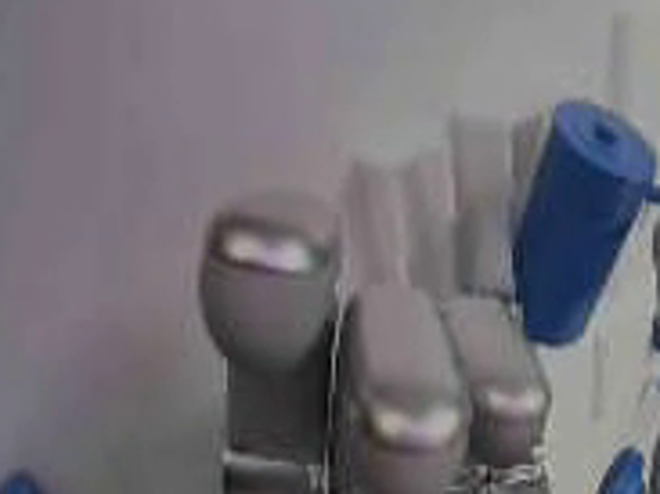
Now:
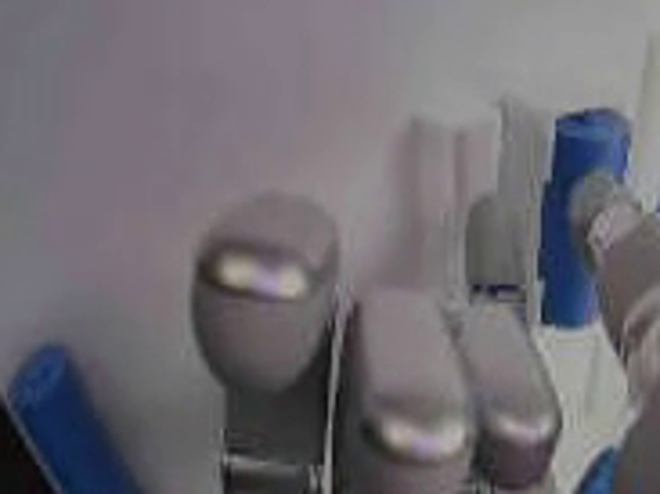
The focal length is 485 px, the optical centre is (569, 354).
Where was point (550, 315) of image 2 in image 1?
[533, 333]
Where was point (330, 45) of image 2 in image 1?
[254, 106]
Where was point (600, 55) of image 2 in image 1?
[562, 51]
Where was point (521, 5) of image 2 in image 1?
[463, 15]
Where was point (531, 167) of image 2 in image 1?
[496, 186]
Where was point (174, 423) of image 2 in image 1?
out of view
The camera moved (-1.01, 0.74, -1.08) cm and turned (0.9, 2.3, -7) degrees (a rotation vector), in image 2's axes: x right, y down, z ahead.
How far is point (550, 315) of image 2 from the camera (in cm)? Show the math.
In image 1: (533, 333)
Lens distortion: too large to triangulate
Estimated depth ≈ 17.0 cm
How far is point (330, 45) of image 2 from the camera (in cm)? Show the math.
In image 1: (254, 106)
Lens distortion: too large to triangulate
Estimated depth ≈ 9.4 cm
